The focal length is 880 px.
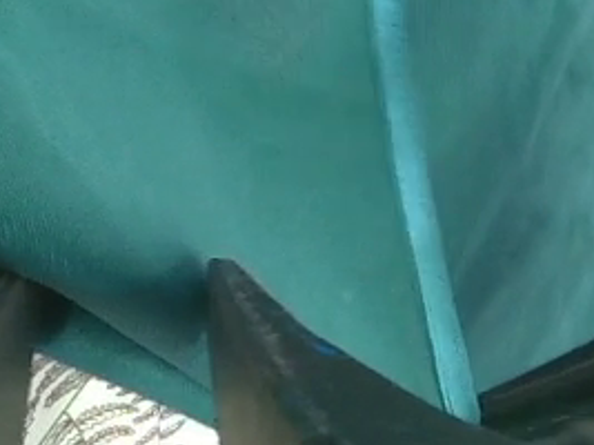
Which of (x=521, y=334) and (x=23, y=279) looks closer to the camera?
(x=23, y=279)

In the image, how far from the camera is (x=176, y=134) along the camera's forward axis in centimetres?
16.4

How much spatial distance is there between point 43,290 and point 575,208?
0.225 meters

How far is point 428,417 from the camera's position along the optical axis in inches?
3.37

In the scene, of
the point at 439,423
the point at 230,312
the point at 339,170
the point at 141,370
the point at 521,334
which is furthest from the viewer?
the point at 521,334

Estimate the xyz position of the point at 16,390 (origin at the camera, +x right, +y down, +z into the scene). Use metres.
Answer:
(-0.041, 0.025, 0.124)

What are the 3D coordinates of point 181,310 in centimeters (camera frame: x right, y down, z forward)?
(-2.2, 1.6, 16.4)

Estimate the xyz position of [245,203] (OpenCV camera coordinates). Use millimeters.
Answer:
(-11, -4, 183)

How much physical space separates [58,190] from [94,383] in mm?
48

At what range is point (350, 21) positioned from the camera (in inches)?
7.90

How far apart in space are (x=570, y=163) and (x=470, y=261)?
64 mm

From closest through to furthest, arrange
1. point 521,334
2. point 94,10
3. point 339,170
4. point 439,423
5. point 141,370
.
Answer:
point 439,423, point 94,10, point 141,370, point 339,170, point 521,334

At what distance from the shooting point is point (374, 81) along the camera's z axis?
8.37 inches

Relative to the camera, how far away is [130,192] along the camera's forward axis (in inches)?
5.97

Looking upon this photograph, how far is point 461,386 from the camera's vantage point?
0.831 ft

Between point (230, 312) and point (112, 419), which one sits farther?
point (112, 419)

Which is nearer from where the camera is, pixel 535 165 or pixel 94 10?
pixel 94 10

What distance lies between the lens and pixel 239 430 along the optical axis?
0.107 metres

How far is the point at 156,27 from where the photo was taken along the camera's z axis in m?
0.156

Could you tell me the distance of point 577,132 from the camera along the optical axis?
309 mm

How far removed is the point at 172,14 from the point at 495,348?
0.596 ft

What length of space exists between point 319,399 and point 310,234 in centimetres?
11.6

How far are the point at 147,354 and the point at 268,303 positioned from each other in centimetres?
5.7
